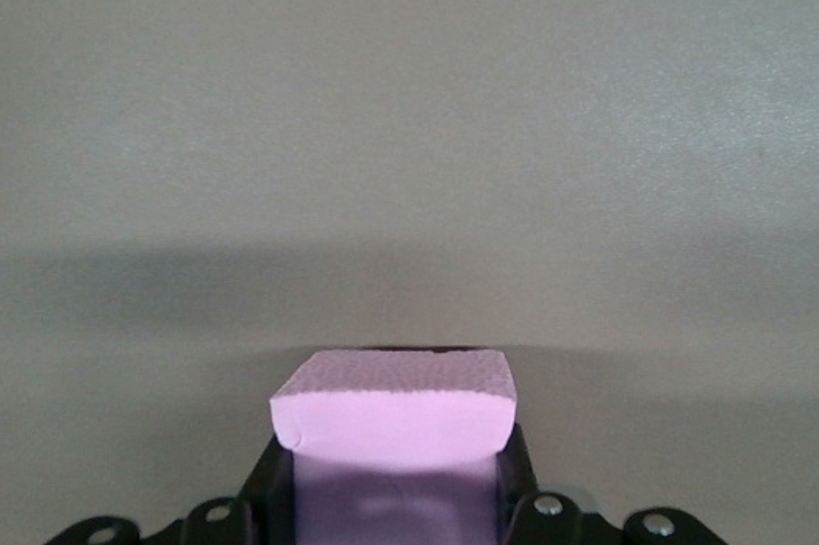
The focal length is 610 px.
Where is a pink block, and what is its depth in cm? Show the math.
Position in the image: (394, 453)
Edge pixels: (294, 476), (494, 476)
Apparent size = 494 - 294 = 200 px
True size ≈ 4.5 cm
Depth = focal length * true size / apparent size = 610 * 4.5 / 200 = 13.7 cm
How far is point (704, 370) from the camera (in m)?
0.204
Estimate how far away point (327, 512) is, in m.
0.134
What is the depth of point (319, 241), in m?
0.210
